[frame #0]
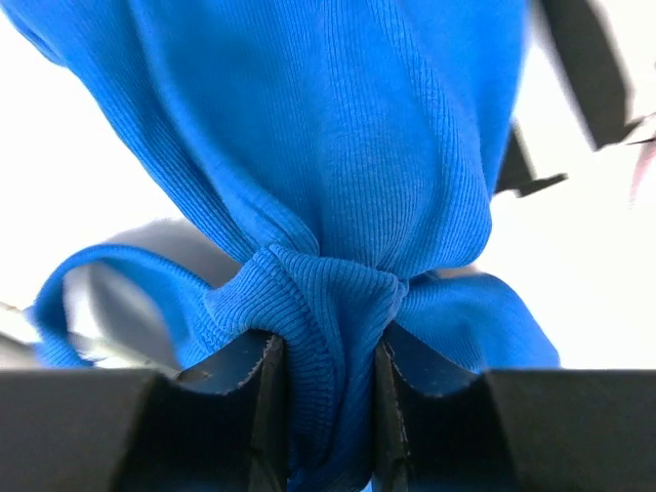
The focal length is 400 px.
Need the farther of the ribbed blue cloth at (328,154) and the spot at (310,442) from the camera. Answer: My answer is the ribbed blue cloth at (328,154).
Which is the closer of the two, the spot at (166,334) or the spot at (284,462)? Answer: The spot at (284,462) is the nearer one.
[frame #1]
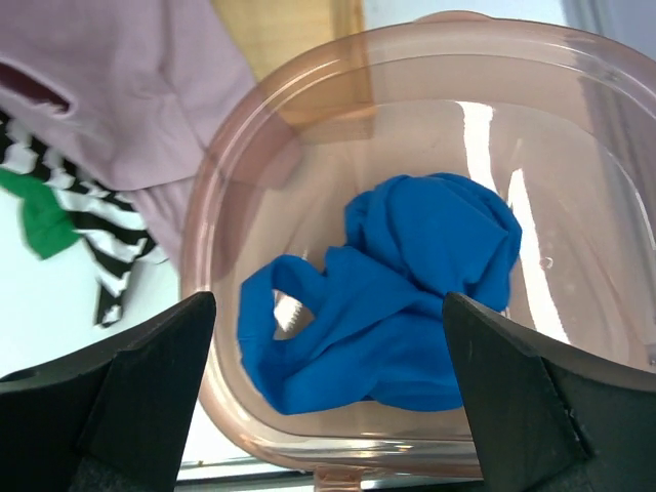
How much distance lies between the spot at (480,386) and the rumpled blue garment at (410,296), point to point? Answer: Somewhere around 230 mm.
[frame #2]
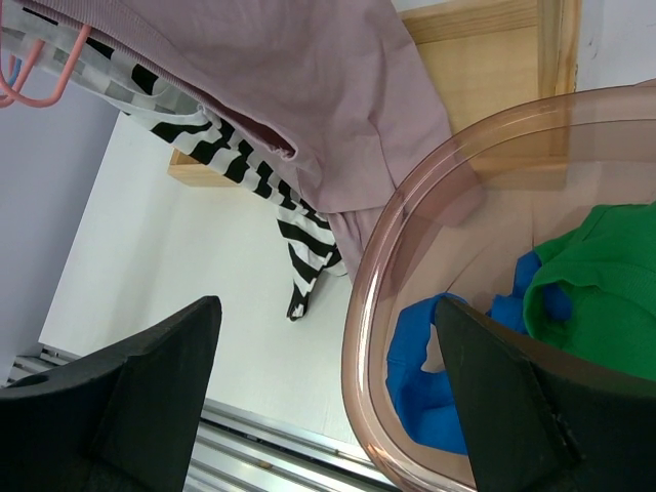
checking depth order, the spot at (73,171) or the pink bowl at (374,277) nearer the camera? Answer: The pink bowl at (374,277) is closer to the camera.
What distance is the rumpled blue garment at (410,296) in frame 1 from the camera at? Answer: Maybe 342 mm.
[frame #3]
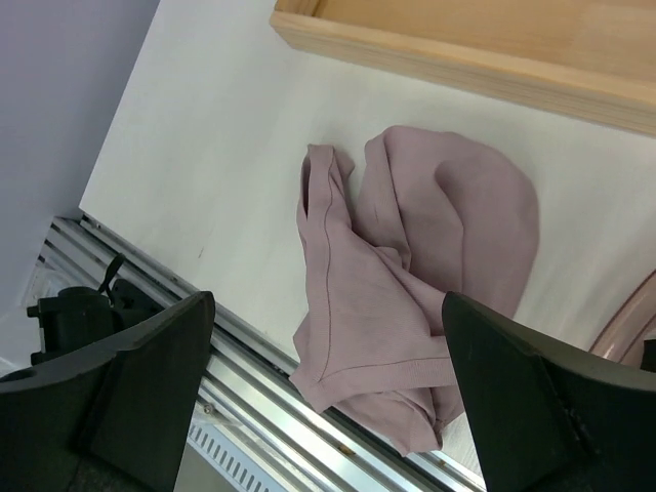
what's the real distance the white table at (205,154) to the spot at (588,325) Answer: My estimate is 470 mm.
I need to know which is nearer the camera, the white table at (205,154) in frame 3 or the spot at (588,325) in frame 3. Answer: It's the spot at (588,325) in frame 3.
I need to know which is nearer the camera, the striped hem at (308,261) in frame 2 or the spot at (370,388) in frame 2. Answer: The spot at (370,388) in frame 2, by the look of it.
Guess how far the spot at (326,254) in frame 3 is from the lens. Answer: About 368 mm.
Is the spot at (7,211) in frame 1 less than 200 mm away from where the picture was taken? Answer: No
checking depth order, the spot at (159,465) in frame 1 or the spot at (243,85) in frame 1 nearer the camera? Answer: That would be the spot at (159,465) in frame 1.
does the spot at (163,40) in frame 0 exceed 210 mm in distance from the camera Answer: No
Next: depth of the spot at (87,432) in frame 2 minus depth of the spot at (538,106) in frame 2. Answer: I'd say -256 mm.
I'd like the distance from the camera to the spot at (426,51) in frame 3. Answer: The camera is 356 mm from the spot at (426,51) in frame 3.
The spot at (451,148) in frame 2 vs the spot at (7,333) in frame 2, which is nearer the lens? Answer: The spot at (451,148) in frame 2, it seems.
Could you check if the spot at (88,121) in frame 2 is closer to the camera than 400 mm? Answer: No
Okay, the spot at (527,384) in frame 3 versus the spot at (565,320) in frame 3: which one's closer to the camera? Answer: The spot at (527,384) in frame 3 sits closer.
